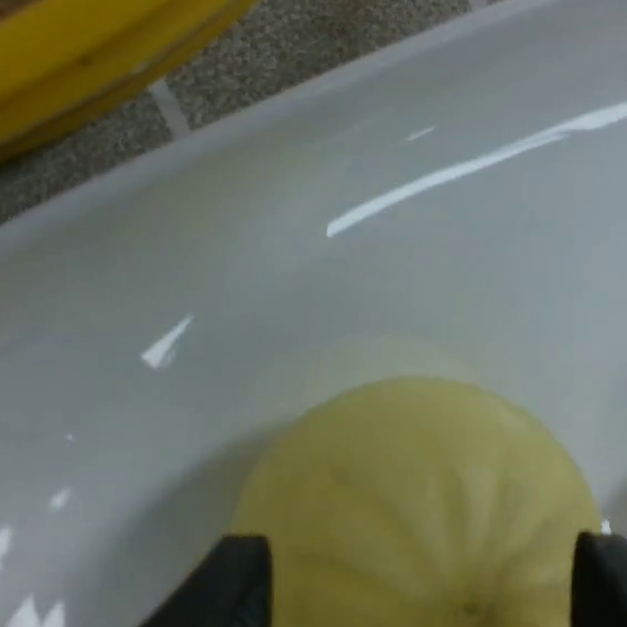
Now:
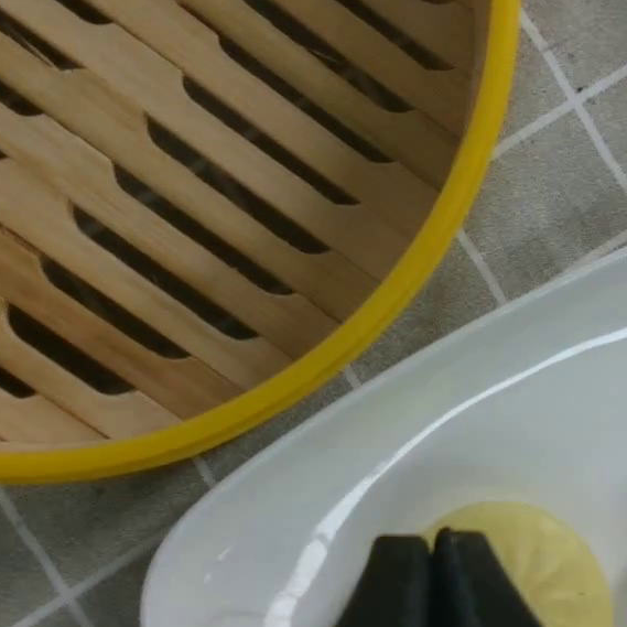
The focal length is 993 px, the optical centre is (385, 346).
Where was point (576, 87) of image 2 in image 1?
out of view
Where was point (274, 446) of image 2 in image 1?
out of view
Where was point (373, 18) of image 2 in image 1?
out of view
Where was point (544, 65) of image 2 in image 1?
out of view
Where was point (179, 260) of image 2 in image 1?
out of view
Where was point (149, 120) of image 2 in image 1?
out of view
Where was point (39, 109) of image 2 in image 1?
out of view
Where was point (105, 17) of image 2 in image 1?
out of view
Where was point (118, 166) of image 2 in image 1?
out of view
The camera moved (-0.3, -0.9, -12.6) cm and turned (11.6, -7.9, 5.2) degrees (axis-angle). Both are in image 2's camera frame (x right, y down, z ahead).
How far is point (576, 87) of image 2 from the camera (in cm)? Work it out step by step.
Match in image 1: out of view, so can't triangulate
Depth ≈ 29.4 cm
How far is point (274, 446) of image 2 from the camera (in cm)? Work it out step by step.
Match in image 1: out of view, so can't triangulate
Depth ≈ 25.6 cm
